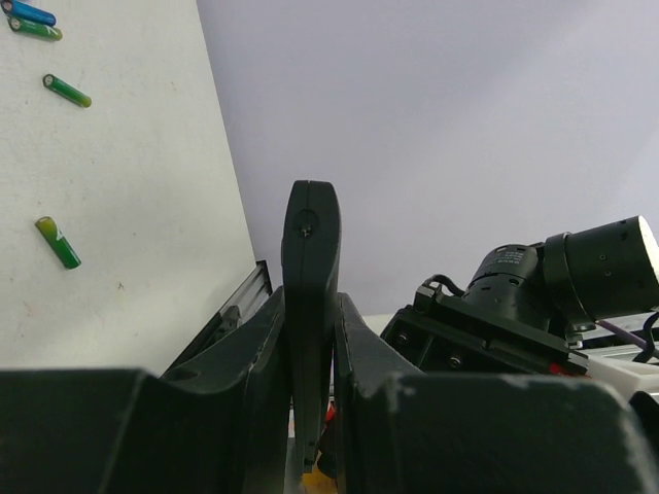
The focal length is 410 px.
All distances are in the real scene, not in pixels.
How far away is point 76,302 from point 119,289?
0.057 metres

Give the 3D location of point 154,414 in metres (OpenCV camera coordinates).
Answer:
(-0.017, 0.016, 0.039)

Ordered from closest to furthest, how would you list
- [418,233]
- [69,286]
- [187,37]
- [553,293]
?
[553,293]
[69,286]
[187,37]
[418,233]

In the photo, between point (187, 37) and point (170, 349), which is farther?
point (187, 37)

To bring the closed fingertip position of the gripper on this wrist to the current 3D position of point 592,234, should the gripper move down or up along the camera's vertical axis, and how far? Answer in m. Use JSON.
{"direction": "up", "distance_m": 0.028}

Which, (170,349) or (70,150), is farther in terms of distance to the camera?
(170,349)

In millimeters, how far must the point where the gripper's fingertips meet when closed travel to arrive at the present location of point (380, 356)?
66

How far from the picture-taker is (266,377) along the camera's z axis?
7.9cm

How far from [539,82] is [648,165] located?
0.264 m

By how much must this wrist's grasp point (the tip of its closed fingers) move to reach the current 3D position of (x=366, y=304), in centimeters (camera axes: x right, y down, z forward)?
(8.7, 9.4, 71.0)

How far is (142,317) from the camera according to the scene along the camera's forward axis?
1.323ft

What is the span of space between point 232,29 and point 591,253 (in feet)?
2.336

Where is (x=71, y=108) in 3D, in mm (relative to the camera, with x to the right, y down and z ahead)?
(-221, -124, 346)

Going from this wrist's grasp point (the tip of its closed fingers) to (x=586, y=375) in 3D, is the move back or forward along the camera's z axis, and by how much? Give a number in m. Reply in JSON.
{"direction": "forward", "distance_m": 0.043}

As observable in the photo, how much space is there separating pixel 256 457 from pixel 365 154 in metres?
0.737

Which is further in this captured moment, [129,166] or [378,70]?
[378,70]

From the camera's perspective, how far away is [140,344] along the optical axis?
1.289ft

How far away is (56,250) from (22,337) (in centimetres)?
6.8

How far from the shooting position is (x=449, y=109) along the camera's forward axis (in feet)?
2.421

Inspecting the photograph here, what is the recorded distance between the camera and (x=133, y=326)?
386 mm

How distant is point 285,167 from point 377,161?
0.176 meters

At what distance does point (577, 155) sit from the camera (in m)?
0.750

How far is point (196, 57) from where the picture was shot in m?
0.653

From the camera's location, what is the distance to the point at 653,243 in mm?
229

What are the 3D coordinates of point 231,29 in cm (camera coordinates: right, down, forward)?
(-17.4, -40.1, 72.5)

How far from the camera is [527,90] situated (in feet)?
2.365

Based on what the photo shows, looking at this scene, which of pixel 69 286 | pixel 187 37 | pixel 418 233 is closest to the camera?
pixel 69 286
